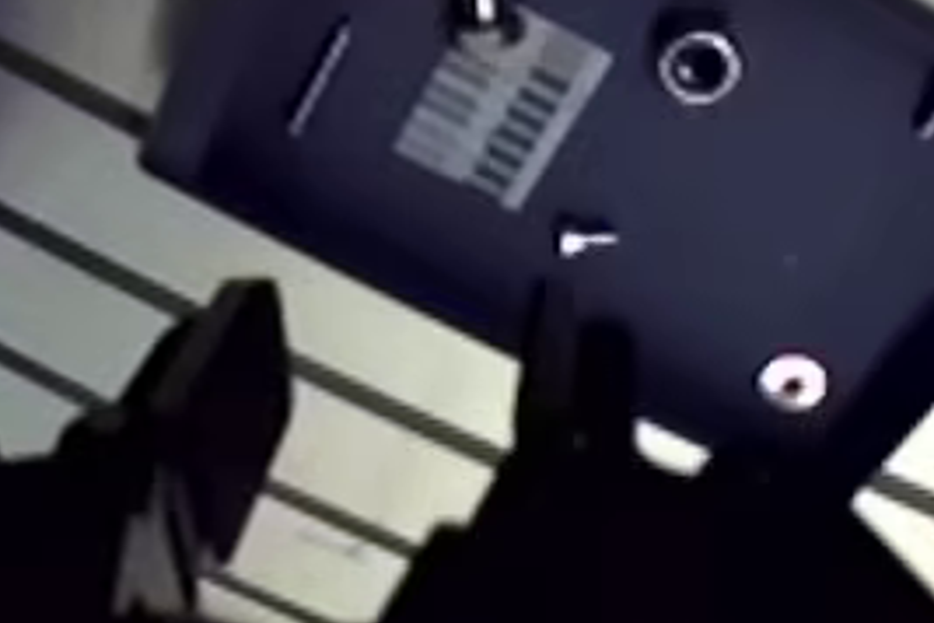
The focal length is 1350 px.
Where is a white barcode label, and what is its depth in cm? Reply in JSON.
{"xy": [505, 96], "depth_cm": 33.2}
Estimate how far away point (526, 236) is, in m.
0.35
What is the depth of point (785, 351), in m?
0.37
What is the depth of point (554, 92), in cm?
33.1
